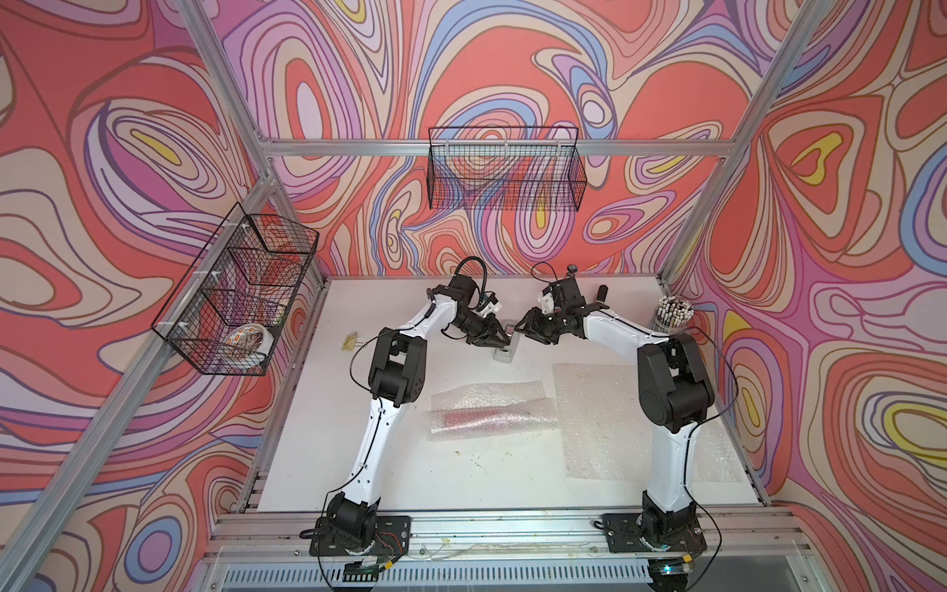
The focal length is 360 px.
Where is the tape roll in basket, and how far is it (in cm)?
(246, 336), 73.6 cm
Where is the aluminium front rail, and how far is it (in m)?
(563, 553), 0.734 m
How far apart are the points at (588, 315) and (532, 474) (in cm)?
39.3
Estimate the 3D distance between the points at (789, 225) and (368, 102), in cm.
97.3
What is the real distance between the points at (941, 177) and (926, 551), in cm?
55.1
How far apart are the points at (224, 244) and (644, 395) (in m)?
0.863
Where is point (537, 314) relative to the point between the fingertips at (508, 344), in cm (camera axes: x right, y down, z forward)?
6.6, -8.2, -8.7
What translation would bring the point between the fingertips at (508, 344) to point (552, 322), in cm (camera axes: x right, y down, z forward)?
9.4, -6.2, -12.6
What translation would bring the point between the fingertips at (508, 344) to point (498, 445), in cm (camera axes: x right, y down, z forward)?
-3.6, 23.4, -12.3
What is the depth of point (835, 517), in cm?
67.8
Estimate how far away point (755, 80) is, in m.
0.809
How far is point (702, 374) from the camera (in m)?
0.562
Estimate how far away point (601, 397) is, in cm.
94.9
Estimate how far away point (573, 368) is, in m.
1.001
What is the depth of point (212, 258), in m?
0.739
